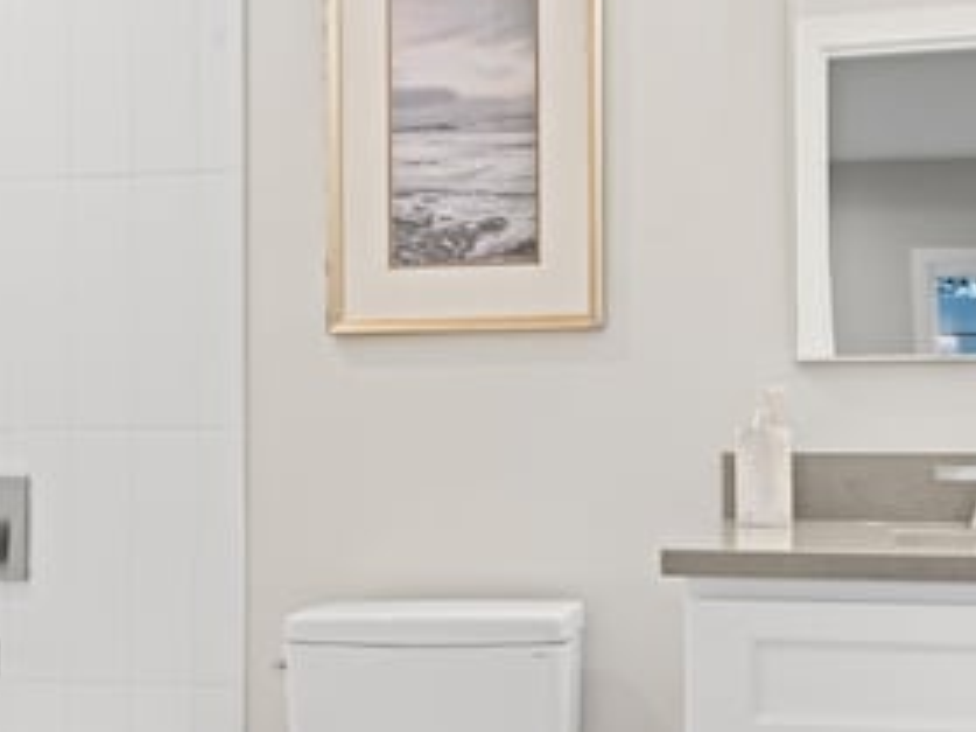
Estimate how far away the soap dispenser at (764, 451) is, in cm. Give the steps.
Edges: (764, 389), (764, 529)
Physical size ≈ 19.9 cm
Size in the image = 529 - 389 = 140 px
Focal length ≈ 1220 px
Depth = focal length * physical size / size in the image = 1220 * 19.9 / 140 = 173.4 cm
